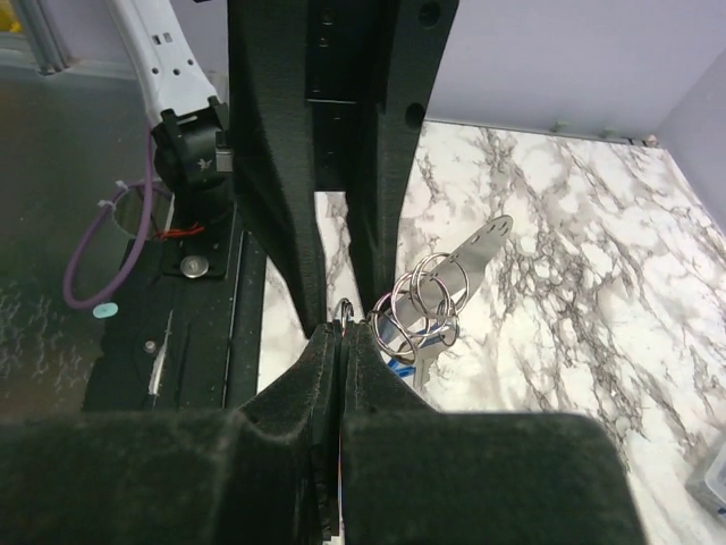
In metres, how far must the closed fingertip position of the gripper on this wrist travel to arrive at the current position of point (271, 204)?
0.06

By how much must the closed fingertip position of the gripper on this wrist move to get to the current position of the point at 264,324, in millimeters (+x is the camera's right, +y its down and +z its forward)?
(-104, 33, 332)

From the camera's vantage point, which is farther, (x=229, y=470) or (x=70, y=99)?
(x=70, y=99)

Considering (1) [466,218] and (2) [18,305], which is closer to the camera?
(2) [18,305]

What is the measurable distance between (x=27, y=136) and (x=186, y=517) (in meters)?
0.71

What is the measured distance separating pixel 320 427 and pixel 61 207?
57.1cm

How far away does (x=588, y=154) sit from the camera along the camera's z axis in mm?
759

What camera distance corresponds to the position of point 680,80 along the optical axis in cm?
76.8

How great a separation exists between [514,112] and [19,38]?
0.81 meters

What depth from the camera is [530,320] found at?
0.54m

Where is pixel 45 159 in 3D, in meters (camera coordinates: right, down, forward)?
(-0.403, -0.146, 0.552)

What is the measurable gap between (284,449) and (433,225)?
0.57m

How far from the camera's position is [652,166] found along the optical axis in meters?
0.78

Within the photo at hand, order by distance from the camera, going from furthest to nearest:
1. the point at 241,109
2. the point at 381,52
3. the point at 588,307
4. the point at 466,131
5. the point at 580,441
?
the point at 466,131 → the point at 588,307 → the point at 241,109 → the point at 381,52 → the point at 580,441

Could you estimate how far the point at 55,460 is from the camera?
3.1 cm

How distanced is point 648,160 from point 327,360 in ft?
2.87

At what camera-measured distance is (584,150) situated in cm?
76.6

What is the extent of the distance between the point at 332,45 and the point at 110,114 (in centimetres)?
59.8

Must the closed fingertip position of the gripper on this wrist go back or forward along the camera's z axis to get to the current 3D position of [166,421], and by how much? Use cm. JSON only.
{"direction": "back", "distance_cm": 11.6}

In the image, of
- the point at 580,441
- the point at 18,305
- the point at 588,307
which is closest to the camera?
the point at 580,441

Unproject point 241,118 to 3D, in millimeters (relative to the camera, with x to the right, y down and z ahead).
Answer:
(-49, -61, 173)

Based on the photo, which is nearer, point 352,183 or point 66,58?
point 352,183

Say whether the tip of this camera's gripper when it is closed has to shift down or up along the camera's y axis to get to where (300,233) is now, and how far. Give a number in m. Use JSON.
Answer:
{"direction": "up", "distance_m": 0.034}

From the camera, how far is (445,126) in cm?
73.4

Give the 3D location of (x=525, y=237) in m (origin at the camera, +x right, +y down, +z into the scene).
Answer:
(0.223, -0.053, 0.621)

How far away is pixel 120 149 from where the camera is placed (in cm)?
58.3

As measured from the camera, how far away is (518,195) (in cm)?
66.8
